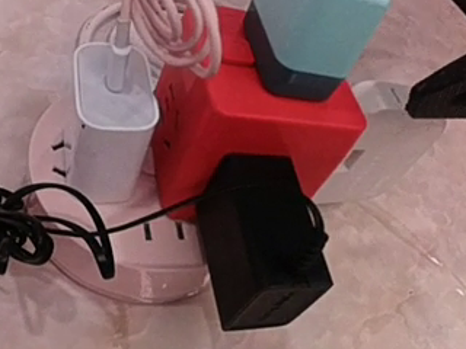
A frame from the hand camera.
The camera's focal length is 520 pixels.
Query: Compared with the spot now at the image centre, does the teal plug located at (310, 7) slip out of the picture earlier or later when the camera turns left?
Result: Earlier.
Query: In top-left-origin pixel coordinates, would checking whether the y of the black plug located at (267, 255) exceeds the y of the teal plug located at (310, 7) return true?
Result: Yes.
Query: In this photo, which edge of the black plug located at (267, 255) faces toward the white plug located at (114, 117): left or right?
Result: Left.
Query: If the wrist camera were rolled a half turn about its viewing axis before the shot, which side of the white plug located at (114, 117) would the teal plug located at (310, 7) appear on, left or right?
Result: Left.
